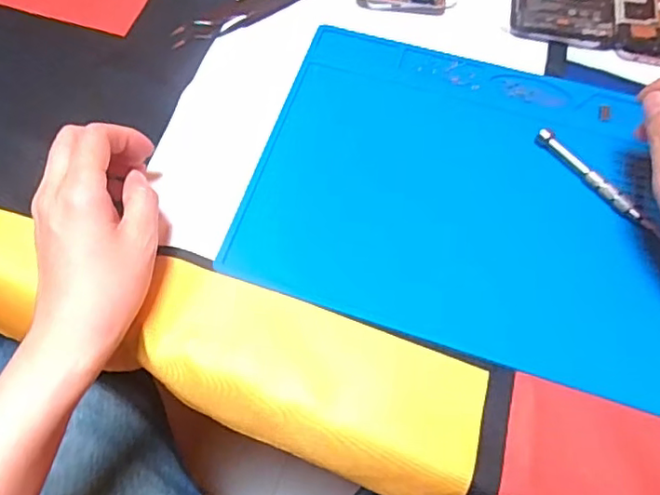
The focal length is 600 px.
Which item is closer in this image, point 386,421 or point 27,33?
point 386,421

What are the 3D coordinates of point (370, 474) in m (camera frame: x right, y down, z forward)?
(0.020, 0.126, 0.339)

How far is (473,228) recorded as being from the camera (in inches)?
16.93

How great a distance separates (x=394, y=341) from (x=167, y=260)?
14.5 cm

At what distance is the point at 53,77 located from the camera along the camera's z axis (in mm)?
434

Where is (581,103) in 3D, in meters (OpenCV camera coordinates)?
(0.173, -0.101, 0.459)

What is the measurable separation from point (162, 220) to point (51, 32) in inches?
7.95

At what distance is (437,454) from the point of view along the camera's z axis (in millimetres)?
335

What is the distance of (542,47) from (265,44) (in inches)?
8.18

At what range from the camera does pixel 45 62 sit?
43.9 cm

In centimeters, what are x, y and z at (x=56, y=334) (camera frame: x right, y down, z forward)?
(-14.2, 4.5, 29.4)

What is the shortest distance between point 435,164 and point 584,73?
138 millimetres

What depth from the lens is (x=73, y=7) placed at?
46.1 centimetres

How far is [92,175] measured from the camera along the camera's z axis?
1.009 ft

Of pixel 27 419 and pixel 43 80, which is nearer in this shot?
pixel 27 419

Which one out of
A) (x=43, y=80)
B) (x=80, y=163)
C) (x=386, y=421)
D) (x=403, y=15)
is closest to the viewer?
(x=80, y=163)

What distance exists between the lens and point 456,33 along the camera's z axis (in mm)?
490

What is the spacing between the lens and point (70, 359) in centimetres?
29.3

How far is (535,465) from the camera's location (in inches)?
13.06

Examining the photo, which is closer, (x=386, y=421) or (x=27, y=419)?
(x=27, y=419)

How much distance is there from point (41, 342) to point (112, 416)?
22.2cm

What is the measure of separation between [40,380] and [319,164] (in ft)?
0.754

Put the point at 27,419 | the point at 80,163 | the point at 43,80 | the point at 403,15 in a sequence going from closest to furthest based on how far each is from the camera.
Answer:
the point at 27,419
the point at 80,163
the point at 43,80
the point at 403,15
